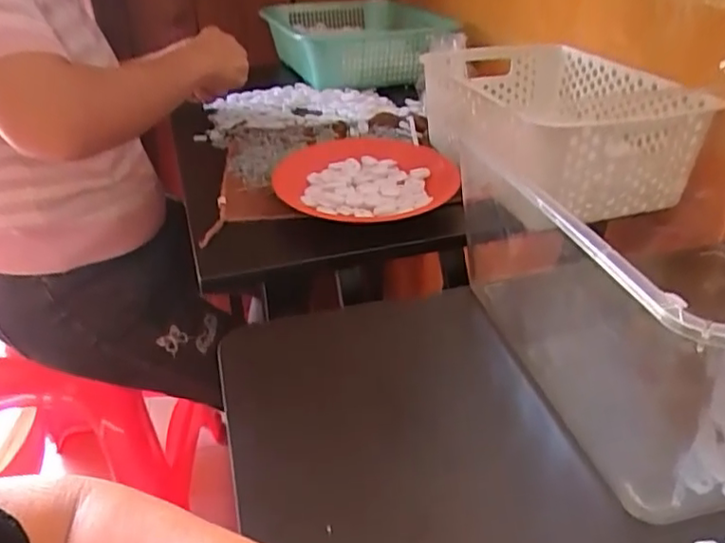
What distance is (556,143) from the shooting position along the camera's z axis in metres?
0.544

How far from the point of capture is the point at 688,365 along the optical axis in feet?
0.794

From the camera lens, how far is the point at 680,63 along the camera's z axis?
1.289 meters

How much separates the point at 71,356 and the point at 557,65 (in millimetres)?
791

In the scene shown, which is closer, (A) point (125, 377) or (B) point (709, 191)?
(B) point (709, 191)

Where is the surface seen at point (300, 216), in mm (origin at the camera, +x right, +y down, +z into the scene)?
(-60, -53, 592)

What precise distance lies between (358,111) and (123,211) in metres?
0.355

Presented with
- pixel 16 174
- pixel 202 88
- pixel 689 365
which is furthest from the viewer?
pixel 202 88

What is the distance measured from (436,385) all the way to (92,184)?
535 millimetres

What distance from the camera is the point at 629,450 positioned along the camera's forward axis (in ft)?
0.975

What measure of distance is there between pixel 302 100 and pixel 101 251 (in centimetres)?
35.9

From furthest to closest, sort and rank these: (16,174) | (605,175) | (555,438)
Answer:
(16,174) → (605,175) → (555,438)

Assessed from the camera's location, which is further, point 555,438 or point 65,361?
point 65,361

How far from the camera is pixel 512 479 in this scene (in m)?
0.479

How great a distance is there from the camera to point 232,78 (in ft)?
2.340

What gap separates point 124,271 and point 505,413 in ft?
1.911

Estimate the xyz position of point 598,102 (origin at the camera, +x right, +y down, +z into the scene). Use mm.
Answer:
(295, -211, 768)

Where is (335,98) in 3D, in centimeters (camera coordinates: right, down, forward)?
(-4.0, -25.5, 90.3)

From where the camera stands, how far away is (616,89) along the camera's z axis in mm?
771

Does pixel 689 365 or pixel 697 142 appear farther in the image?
pixel 697 142

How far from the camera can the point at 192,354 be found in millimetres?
804

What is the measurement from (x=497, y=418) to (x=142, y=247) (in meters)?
0.576

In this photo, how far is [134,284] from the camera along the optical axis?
33.27 inches
